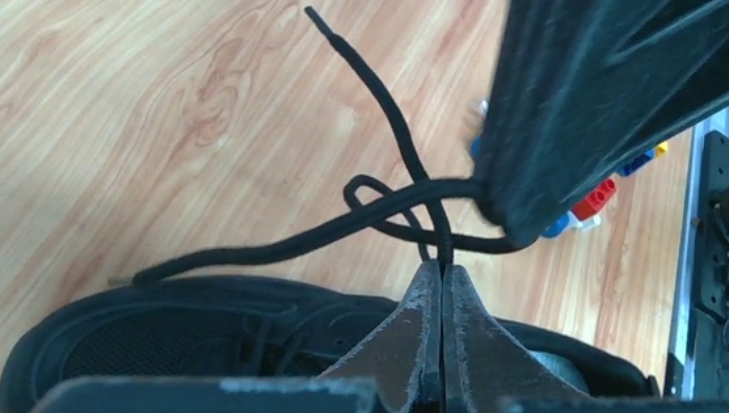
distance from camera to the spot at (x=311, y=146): 0.364 m
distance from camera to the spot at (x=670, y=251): 0.445 m
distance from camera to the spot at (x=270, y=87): 0.370 m
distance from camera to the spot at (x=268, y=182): 0.345 m
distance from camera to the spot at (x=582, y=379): 0.265 m
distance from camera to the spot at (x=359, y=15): 0.418 m
